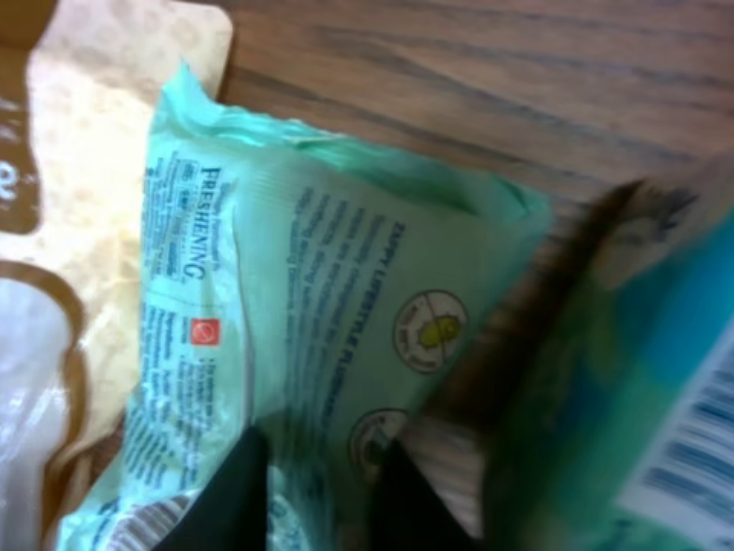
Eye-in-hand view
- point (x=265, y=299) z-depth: 10.5cm
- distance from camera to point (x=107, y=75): 11.7cm
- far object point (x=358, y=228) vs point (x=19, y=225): point (x=19, y=225)
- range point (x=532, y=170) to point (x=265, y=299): 6.4cm
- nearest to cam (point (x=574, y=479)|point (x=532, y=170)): point (x=574, y=479)
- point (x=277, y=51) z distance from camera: 11.6cm
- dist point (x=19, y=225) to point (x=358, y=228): 9.5cm
